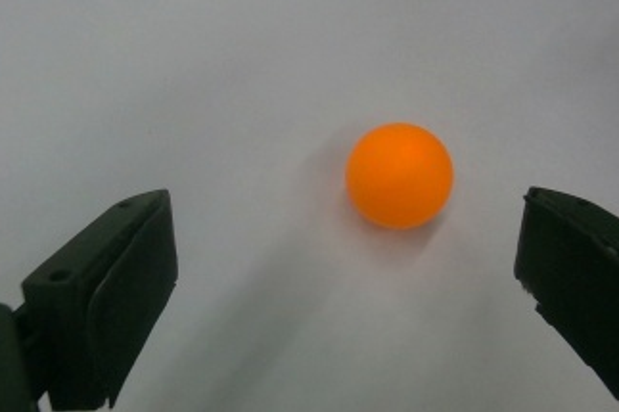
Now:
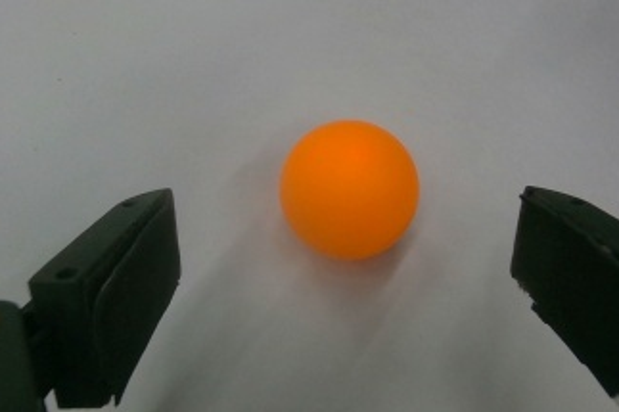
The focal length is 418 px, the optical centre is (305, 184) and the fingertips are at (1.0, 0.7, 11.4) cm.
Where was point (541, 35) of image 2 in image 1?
[555, 62]
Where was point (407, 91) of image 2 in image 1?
[441, 104]
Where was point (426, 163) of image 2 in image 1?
[455, 165]
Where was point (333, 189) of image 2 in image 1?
[389, 177]
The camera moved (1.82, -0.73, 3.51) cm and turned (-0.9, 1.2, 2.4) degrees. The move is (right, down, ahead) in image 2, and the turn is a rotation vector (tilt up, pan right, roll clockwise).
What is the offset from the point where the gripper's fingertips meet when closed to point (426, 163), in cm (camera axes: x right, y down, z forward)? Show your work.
Match in image 1: (455, 165)
Lens distortion: small
Without the rotation = (455, 165) rotated by (0.9, -1.2, -2.4) degrees = (444, 153)
Shift in x = 444 - 426 = 18 px
Pixels from centre = 444 - 305 = 139 px
Depth = (focal length * move right - pixels from centre * move ahead) / shift = (418 * 1.82 - 139 * 3.51) / 18 = (760.76 - 487.89) / 18 = 272.87 / 18 = 15.2 cm
Right of the camera = (x - centre x) * depth / focal length = (426 - 305) * 15.2 / 418 = 4.4 cm
Down from the camera = (y - centre y) * depth / focal length = (163 - 184) * 15.2 / 418 = -0.8 cm
Offset = (right, down, depth) - fingertips = (4.4, -0.8, 15.2) - (1.0, 0.7, 11.4) = (3.4, -1.5, 3.8) cm
Between the fingers? no
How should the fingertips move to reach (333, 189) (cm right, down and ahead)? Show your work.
Match in image 1: (389, 177)
Lens distortion: small
Without the rotation = (389, 177) rotated by (0.9, -1.2, -2.4) degrees = (379, 167)
Shift in x = 379 - 333 = 46 px
Pixels from centre = 379 - 305 = 74 px
Depth = (focal length * move right - pixels from centre * move ahead) / shift = (418 * 1.82 - 74 * 3.51) / 46 = (760.76 - 259.74) / 46 = 501.02 / 46 = 10.9 cm
Right of the camera = (x - centre x) * depth / focal length = (333 - 305) * 10.9 / 418 = 0.7 cm
Down from the camera = (y - centre y) * depth / focal length = (189 - 184) * 10.9 / 418 = 0.1 cm
Offset = (right, down, depth) - fingertips = (0.7, 0.1, 10.9) - (1.0, 0.7, 11.4) = (-0.3, -0.6, -0.5) cm
Between the fingers? yes
